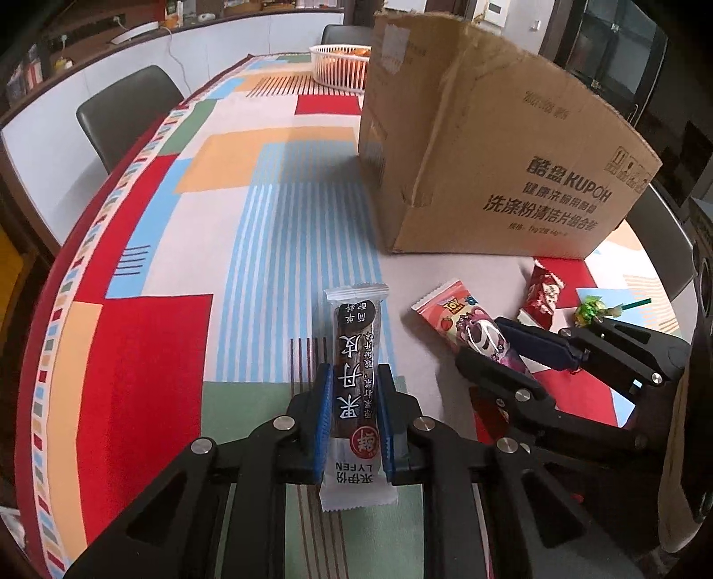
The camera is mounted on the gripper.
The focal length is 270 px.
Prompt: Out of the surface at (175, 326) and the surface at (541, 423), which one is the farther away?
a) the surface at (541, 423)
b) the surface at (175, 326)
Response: b

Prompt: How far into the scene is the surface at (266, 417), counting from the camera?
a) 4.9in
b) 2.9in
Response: a

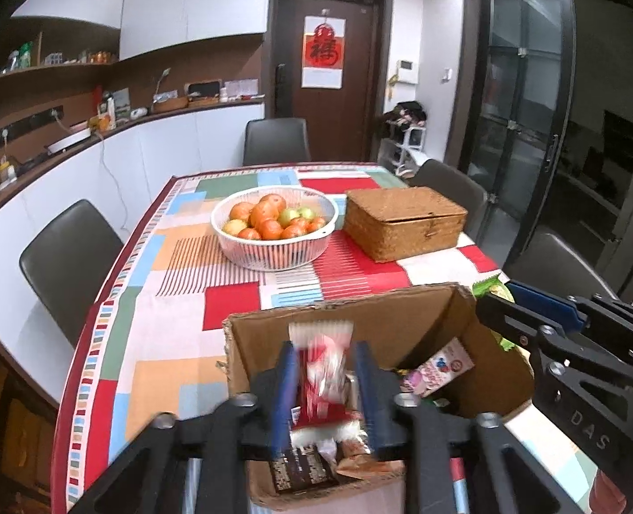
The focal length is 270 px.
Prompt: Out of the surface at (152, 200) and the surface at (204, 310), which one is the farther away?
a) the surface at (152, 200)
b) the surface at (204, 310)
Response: a

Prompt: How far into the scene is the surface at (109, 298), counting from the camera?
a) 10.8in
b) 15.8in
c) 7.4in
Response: b

